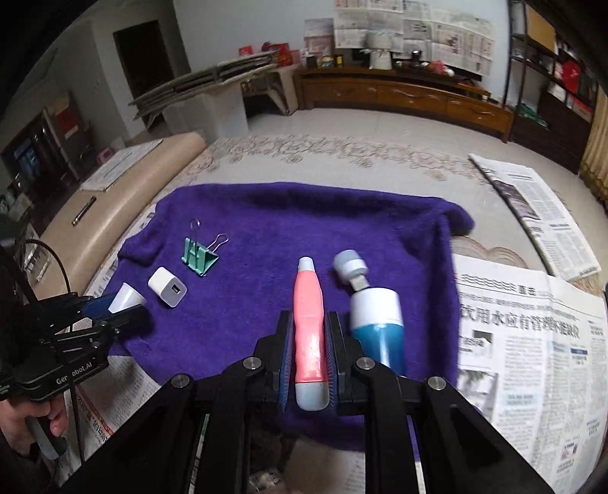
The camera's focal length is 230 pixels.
### If I'm looking through this camera, how far away is the small grey cap near (x=348, y=264) in centimetres? Format: JSON
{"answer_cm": 18.4}

### Depth order question: does the purple towel near (x=304, y=220) come after the blue-white bottle near (x=376, y=323) going away from the camera? Format: JSON
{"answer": true}

### Estimate the camera's range to the point at (x=349, y=379). Give it in centimetres. Format: JSON
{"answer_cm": 7.1}

### What's the range from the camera to the point at (x=325, y=177) in centimetres? Format: JSON
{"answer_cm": 30.9}

### Is the point at (x=114, y=229) set back farther from the camera than the point at (x=155, y=386)? Format: JSON
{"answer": true}

### Which is farther out, the point at (x=211, y=259) or the point at (x=312, y=447)? Format: JSON
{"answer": "point at (x=211, y=259)"}

### Please tell me the depth of the point at (x=142, y=91) as seen from the camera. Give it in centimetres. Format: JSON
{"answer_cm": 127.7}

